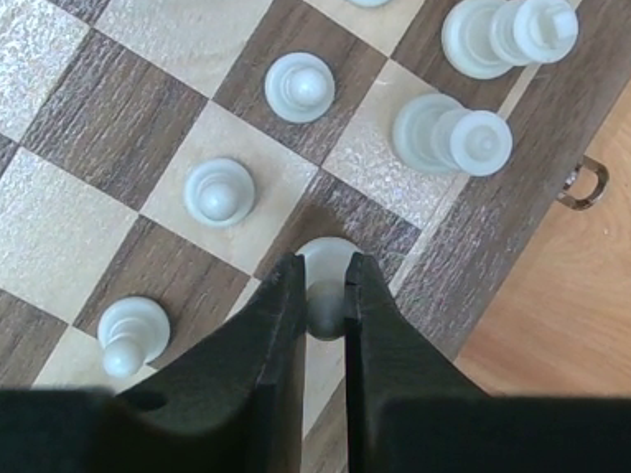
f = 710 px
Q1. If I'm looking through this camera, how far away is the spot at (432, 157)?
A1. About 6.3 inches from the camera.

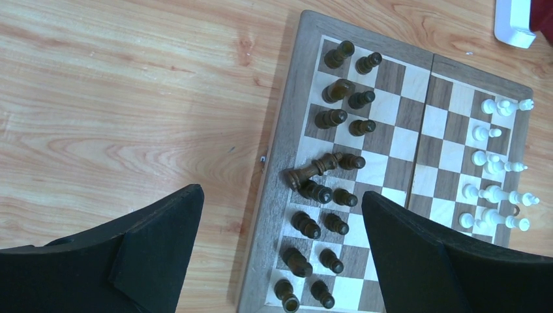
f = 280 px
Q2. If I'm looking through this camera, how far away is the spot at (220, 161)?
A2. About 10.3 inches from the camera.

